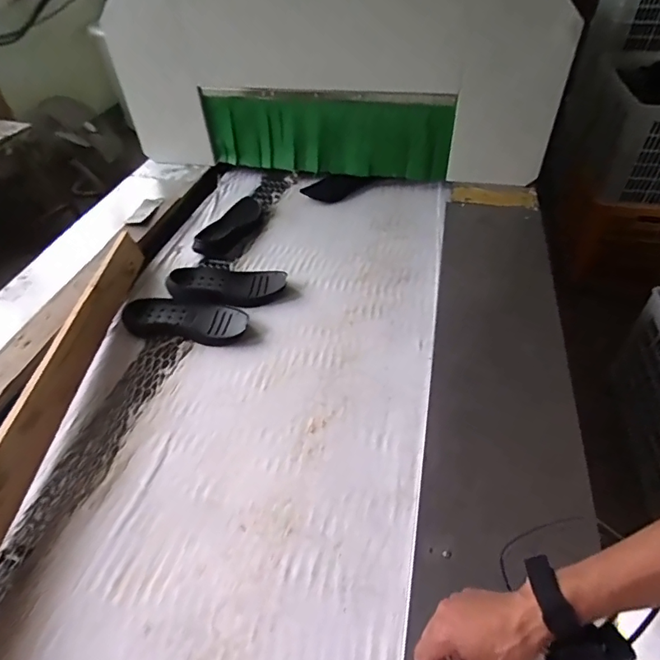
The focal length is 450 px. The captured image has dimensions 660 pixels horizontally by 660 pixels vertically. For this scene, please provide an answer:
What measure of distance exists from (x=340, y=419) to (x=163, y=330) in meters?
0.458

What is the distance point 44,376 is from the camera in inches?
31.59

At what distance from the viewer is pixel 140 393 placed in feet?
2.984

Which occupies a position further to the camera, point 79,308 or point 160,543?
point 79,308

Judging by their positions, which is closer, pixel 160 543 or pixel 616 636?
pixel 616 636

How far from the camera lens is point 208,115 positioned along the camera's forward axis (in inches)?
55.08

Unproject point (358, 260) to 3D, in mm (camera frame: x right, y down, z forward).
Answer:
(79, -189, 1214)

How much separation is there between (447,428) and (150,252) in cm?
89.3

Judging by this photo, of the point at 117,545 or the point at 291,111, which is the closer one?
the point at 117,545

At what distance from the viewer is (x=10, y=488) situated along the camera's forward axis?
719 mm

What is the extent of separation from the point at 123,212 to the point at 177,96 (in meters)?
0.397

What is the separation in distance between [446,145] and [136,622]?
133.8 cm

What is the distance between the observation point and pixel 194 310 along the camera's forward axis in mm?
1032

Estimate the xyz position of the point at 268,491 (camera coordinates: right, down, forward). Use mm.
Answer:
(-105, 274, 756)

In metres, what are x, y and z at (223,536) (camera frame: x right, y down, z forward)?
(-0.169, 0.326, 0.704)

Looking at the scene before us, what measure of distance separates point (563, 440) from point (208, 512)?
631mm

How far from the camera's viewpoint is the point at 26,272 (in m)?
1.148

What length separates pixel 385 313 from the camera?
104.2cm

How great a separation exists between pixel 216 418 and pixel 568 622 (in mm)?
644

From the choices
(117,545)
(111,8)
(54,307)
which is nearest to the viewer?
(117,545)

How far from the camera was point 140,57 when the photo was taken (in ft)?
4.233

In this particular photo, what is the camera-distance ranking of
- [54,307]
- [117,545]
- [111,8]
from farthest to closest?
[111,8], [54,307], [117,545]

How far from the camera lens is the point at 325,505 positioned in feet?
2.426
